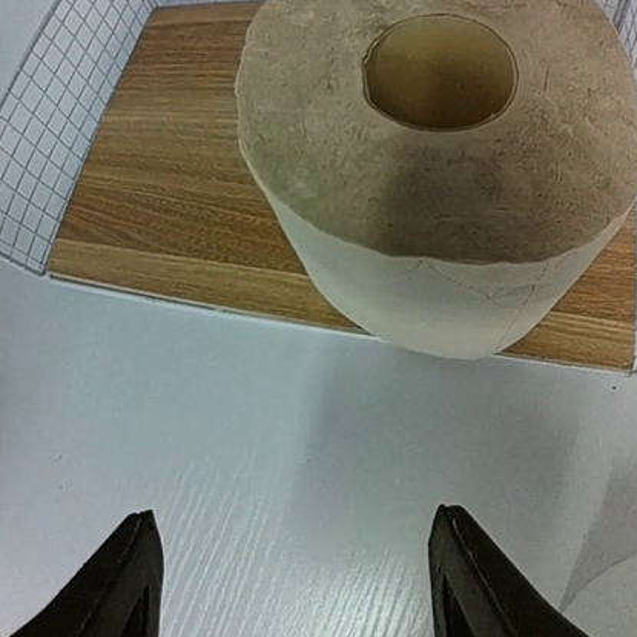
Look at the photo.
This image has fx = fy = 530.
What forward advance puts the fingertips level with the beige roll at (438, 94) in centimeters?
8.5 centimetres

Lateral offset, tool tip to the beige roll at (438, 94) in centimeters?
Right by 4.1 centimetres

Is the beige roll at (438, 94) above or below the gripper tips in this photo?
Above

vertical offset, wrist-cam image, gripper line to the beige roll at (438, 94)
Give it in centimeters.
Up by 7.1 centimetres

